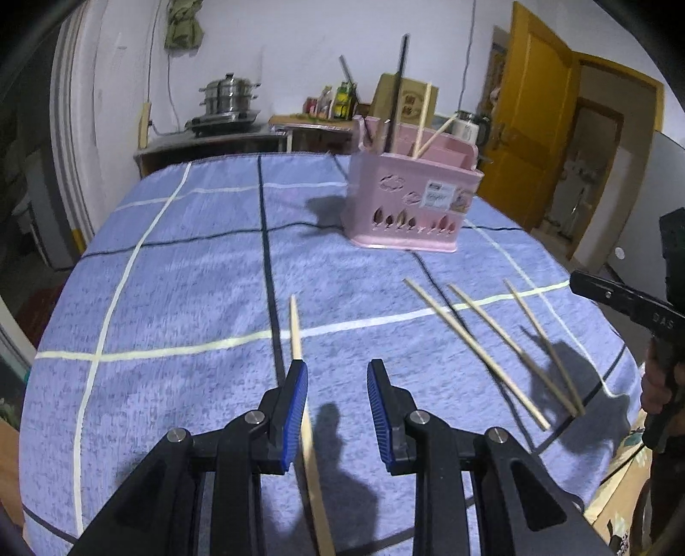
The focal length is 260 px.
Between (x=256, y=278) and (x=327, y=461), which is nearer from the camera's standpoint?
(x=327, y=461)

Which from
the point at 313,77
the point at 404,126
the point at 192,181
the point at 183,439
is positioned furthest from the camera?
the point at 313,77

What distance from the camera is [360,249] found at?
281 mm

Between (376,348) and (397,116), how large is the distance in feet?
0.662

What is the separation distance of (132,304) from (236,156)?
0.426 meters

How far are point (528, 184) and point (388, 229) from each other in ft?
6.104

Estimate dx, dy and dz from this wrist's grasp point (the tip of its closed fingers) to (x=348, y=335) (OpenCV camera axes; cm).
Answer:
(0.7, -0.8, 6.9)

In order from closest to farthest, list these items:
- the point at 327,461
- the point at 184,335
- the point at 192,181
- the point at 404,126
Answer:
1. the point at 327,461
2. the point at 184,335
3. the point at 404,126
4. the point at 192,181

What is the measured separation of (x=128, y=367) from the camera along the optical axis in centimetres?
14.5

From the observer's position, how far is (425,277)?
0.263 m

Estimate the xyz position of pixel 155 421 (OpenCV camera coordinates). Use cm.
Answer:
(-11.7, 7.8, 12.3)

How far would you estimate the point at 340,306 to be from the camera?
0.219 metres

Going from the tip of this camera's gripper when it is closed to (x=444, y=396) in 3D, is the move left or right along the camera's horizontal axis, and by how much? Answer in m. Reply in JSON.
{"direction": "right", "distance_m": 0.075}

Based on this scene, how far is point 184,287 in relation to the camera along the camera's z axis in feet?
0.687

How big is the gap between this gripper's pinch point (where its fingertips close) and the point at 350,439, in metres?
0.050

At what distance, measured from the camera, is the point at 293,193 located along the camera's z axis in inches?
15.07

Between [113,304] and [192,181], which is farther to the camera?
[192,181]

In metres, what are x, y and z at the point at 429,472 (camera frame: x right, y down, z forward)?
(0.023, 0.044, 0.053)

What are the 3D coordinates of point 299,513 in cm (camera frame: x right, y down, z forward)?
(-2.1, 11.3, 10.4)

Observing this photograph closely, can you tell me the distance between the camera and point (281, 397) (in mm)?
89

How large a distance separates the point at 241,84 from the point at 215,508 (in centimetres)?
141.8

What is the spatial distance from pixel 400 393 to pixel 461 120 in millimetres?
1489

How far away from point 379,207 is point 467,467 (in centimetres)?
25.5

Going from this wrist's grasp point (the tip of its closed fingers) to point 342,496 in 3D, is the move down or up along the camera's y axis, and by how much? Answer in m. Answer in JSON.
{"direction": "down", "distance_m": 0.073}

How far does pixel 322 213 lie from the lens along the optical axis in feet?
1.108

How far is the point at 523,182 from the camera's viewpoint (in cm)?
138.4

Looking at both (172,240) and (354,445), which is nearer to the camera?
(354,445)
